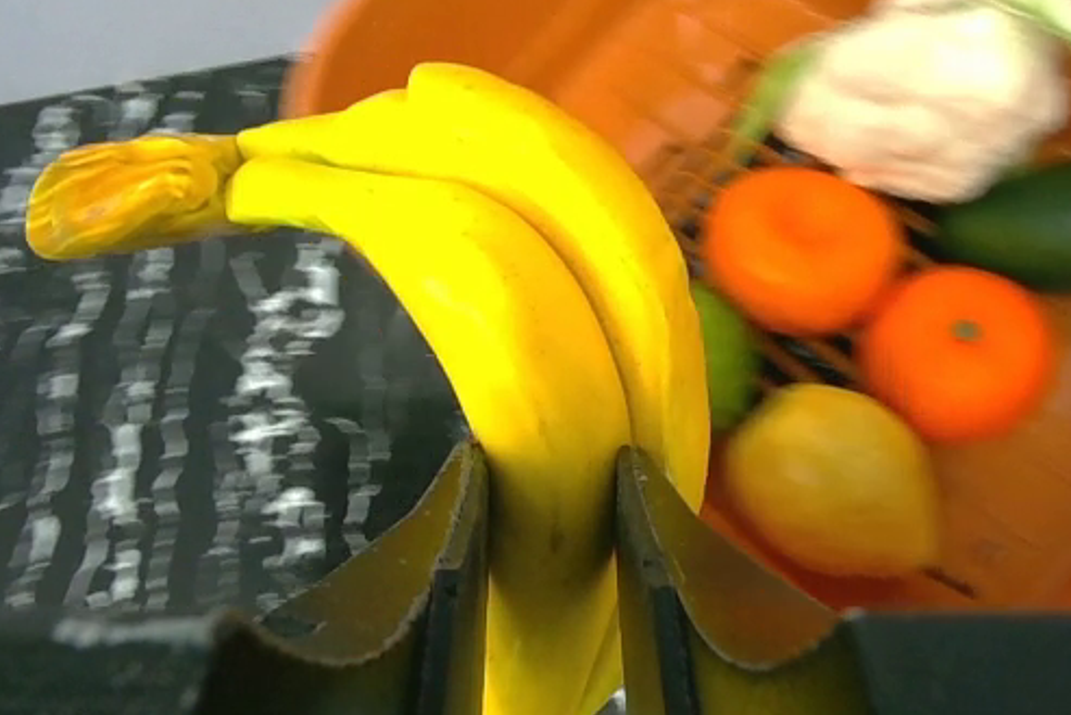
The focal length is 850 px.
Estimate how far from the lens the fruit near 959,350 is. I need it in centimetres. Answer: About 33.7 cm from the camera.
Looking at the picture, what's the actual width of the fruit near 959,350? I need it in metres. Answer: Around 0.069 m across.
